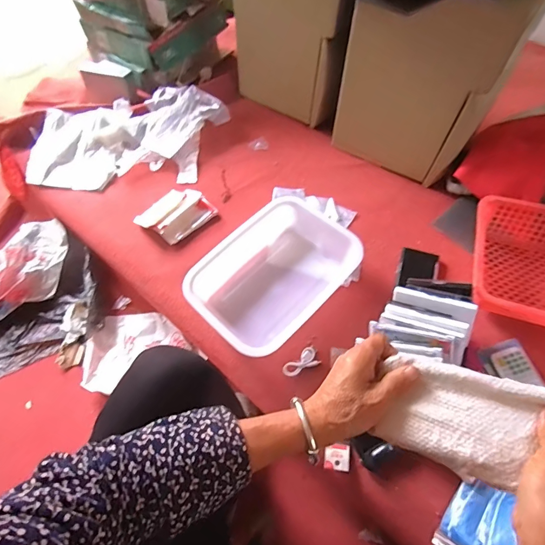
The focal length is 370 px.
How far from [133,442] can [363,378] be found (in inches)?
8.17

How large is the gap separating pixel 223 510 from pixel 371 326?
37.1 cm

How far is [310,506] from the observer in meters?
0.676

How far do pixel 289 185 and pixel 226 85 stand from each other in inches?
15.78

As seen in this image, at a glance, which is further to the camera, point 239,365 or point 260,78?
point 260,78

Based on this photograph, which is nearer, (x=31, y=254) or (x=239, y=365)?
(x=239, y=365)

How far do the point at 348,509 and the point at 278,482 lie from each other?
135mm

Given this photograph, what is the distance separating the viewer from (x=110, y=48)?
1.060 meters

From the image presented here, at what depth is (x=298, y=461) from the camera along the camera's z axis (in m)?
0.707

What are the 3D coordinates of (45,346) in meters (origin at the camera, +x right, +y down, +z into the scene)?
(-0.530, 0.173, 0.859)

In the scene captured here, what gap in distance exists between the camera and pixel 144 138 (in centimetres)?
89.6

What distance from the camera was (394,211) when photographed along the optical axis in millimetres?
788

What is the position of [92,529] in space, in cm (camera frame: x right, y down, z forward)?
(-12.2, 17.4, 24.9)

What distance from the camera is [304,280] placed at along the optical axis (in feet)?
2.345

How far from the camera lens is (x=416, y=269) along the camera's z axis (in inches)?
27.65

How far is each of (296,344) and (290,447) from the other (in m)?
0.327

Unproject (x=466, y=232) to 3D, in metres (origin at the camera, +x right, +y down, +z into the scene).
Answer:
(0.384, -0.080, 0.728)

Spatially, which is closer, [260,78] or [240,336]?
[240,336]

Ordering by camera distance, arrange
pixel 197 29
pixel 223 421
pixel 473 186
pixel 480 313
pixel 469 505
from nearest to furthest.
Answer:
1. pixel 223 421
2. pixel 469 505
3. pixel 480 313
4. pixel 473 186
5. pixel 197 29

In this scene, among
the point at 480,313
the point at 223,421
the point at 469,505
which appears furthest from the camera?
the point at 480,313

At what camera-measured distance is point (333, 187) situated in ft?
2.766

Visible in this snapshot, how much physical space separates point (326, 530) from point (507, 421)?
1.625 feet

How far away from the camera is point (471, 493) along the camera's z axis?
50.8cm
